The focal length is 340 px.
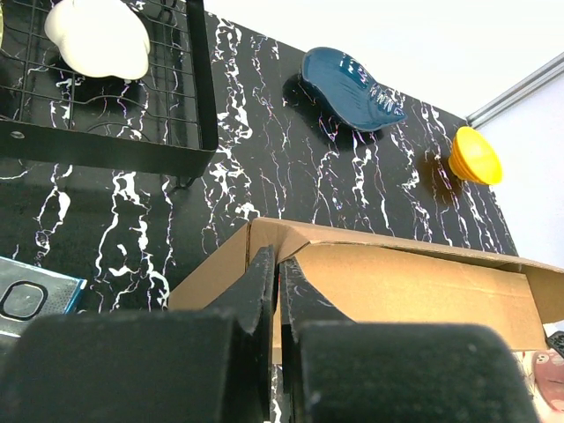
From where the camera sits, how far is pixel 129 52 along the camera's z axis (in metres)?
0.349

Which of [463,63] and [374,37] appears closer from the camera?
[374,37]

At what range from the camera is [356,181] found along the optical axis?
0.512 metres

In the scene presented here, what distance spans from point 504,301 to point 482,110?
0.716m

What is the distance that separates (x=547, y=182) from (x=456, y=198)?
23.0cm

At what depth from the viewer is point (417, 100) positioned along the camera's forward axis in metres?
0.714

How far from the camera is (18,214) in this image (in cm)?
28.3

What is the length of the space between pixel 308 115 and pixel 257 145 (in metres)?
0.120

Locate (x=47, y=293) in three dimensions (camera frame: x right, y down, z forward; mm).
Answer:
(-166, 55, 238)

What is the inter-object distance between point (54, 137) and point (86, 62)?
115 millimetres

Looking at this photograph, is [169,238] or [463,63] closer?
[169,238]

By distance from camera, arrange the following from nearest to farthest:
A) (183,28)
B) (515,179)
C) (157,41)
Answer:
(157,41) → (183,28) → (515,179)

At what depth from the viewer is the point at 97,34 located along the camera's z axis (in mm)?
326

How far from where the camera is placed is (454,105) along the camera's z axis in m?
0.788

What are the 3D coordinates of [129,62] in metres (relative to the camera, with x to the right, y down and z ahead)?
(-0.158, -0.158, 0.352)

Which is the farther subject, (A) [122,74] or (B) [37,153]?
(A) [122,74]

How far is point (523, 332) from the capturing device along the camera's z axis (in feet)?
0.833

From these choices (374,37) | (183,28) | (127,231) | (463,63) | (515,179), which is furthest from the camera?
(515,179)

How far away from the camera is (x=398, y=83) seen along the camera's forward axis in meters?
0.694

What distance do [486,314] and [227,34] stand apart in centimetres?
48.2

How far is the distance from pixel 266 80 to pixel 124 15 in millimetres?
210

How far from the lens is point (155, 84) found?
405mm

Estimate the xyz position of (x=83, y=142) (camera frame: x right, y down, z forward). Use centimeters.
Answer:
(-15.8, -5.7, 26.9)
